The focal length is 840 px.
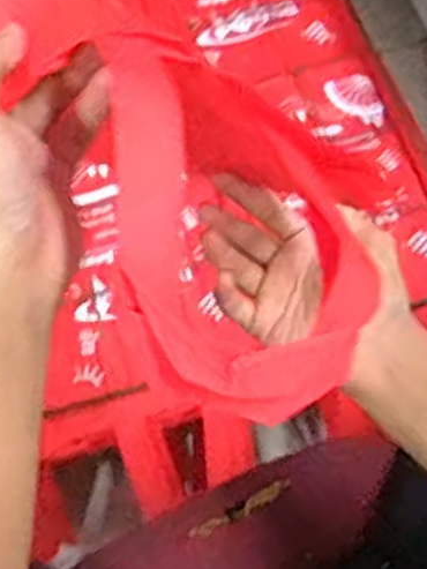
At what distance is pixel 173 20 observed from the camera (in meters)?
1.094

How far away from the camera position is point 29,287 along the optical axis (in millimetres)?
318

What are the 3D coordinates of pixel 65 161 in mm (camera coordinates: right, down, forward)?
(-65, -54, 364)

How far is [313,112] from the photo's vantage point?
3.368ft

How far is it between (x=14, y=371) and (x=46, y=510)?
75.2 cm

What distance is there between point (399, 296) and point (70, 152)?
8.60 inches

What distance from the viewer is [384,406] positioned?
1.588 feet

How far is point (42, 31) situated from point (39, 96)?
28mm

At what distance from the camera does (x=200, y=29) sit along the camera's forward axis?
1.096 m

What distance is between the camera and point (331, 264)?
0.341m

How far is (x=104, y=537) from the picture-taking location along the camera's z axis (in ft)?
3.428

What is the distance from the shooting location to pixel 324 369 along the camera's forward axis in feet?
1.088

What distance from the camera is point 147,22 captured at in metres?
1.094

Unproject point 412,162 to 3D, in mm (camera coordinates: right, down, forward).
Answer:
(234, -145, 1004)

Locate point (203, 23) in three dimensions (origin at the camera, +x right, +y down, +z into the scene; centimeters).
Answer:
(-1.3, -34.5, 110.0)
